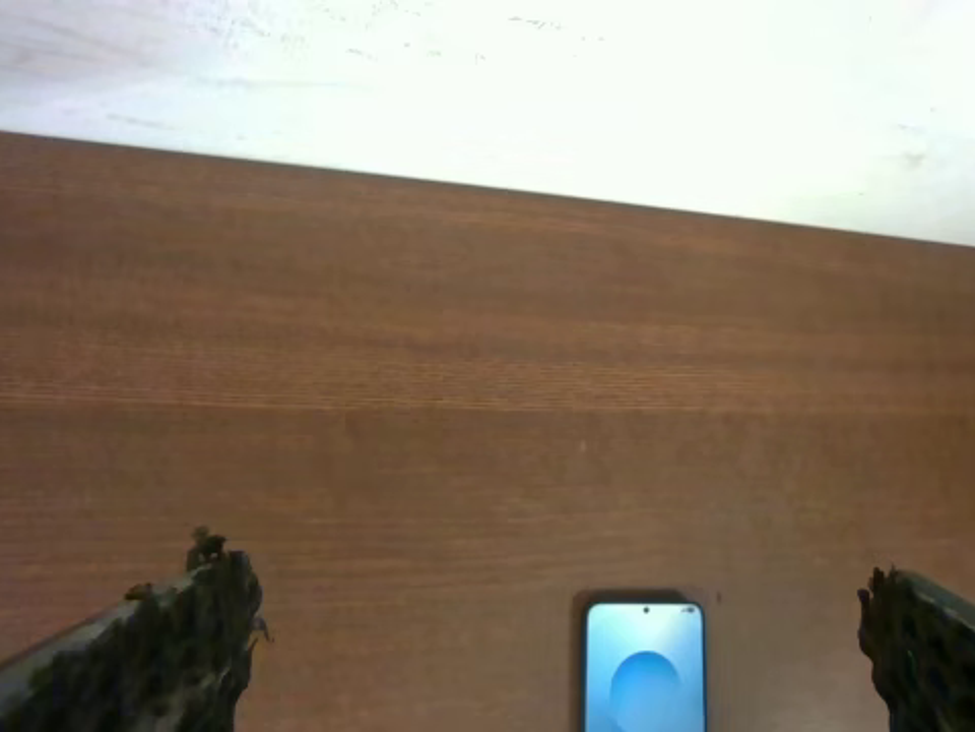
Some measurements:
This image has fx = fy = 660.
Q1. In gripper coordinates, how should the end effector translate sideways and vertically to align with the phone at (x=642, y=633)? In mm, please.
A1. right: 40, then down: 236

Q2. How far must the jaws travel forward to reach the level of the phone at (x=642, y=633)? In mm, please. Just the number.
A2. 206

